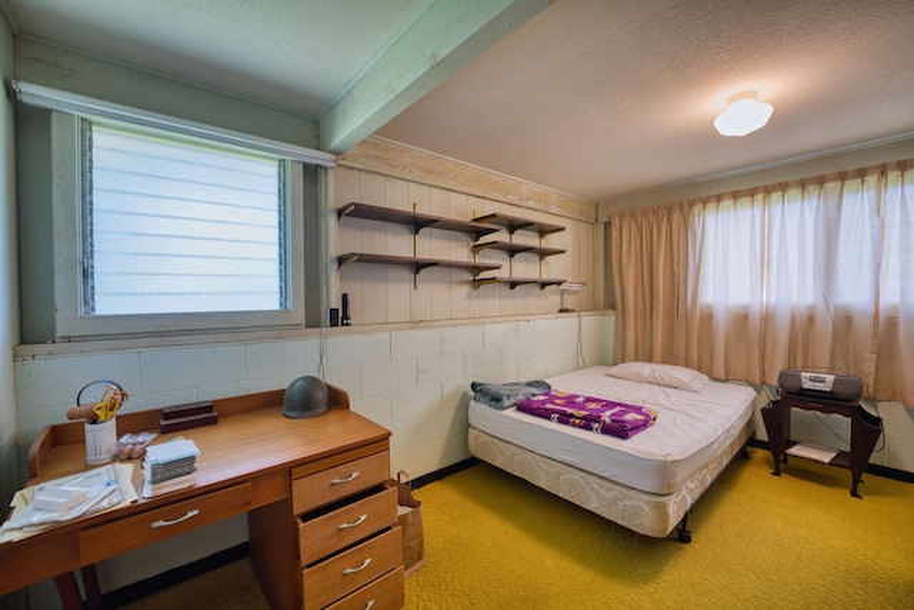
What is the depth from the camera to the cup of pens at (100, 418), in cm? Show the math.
Opposite edges: (105, 380), (88, 465)
Physical span across the view ~ 31.1 cm
Apparent span = sqrt((105 - 88)**2 + (465 - 380)**2) = 87 px
Focal length ~ 370 px
Distance from the camera = focal length * physical span / apparent span = 370 * 31.1 / 87 = 132.3 cm
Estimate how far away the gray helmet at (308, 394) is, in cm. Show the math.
Opposite edges: (283, 396), (329, 396)
Physical span across the view ~ 22.0 cm
Apparent span = 329 - 283 = 46 px
Distance from the camera = focal length * physical span / apparent span = 370 * 22.0 / 46 = 177.0 cm
